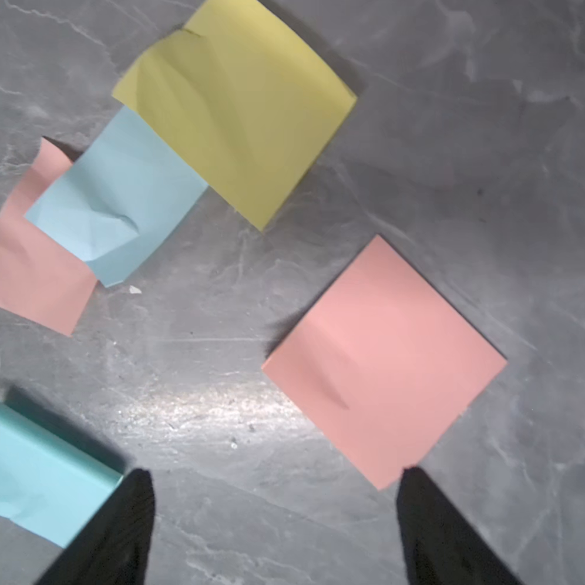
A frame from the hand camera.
Which way does the blue page seen at (111, 209) slide in the picture if it's pulled toward the pink page seen at (382, 363), left or right? right
Numbering them 1 and 2 from the right in this photo, which gets number 1, the pink page seen at (382, 363) or the blue page seen at (111, 209)? the pink page
With scissors working down from the picture's top, which of the blue page seen at (111, 209) or the pink page seen at (382, 363) do they reach first? the blue page
